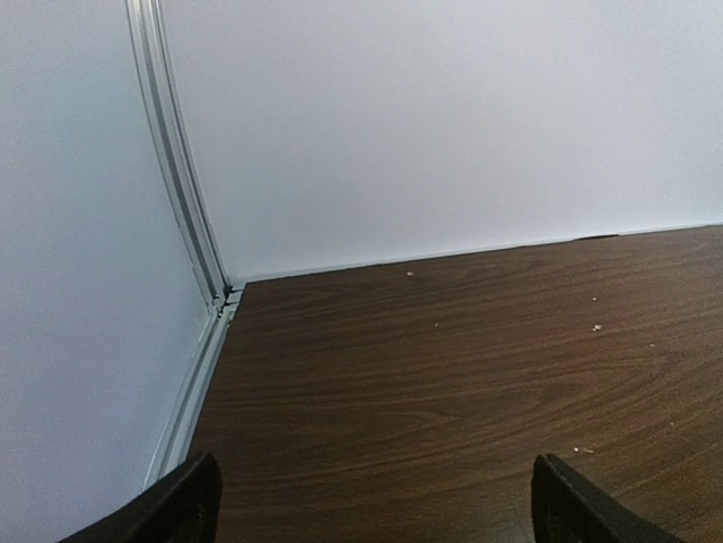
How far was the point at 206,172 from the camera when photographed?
41.8 cm

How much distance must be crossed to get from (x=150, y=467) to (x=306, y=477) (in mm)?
144

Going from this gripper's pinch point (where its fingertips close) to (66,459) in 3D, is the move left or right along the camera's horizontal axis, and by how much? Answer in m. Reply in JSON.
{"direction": "left", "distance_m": 0.195}

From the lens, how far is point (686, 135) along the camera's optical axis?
1.355ft

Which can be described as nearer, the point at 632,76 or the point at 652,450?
the point at 652,450

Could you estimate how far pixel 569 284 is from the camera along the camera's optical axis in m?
0.374

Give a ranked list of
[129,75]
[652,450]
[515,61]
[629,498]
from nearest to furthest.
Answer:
[629,498]
[652,450]
[129,75]
[515,61]

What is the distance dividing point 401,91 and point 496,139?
0.419 feet

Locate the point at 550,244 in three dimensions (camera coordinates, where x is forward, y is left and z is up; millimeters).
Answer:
(456, -234, 49)

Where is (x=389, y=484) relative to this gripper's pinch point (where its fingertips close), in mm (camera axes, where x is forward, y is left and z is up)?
(122, -10, -73)

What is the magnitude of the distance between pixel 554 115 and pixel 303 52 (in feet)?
1.012

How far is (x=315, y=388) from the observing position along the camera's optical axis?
0.296m

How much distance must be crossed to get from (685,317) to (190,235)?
56.4 centimetres

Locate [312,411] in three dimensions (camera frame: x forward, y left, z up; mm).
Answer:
(275, 45, -97)

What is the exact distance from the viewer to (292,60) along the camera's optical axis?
364 millimetres

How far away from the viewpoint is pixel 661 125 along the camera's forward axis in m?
0.408

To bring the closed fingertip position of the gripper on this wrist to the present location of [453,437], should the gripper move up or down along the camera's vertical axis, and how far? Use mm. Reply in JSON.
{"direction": "down", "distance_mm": 52}

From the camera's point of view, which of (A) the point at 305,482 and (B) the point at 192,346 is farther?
(B) the point at 192,346

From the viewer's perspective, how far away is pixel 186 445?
25.2 centimetres

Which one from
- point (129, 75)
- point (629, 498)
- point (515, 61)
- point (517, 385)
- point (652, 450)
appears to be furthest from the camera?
point (515, 61)

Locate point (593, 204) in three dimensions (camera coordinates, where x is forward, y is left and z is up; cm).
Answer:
(46.2, -31.1, 11.0)

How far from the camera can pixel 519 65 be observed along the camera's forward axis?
1.232ft

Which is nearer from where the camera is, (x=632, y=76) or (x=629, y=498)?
(x=629, y=498)

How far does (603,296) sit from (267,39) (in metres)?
0.455

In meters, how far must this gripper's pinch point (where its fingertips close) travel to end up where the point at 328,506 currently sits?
0.144

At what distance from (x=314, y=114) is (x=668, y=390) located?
1.439 feet

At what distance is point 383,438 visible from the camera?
0.247 meters
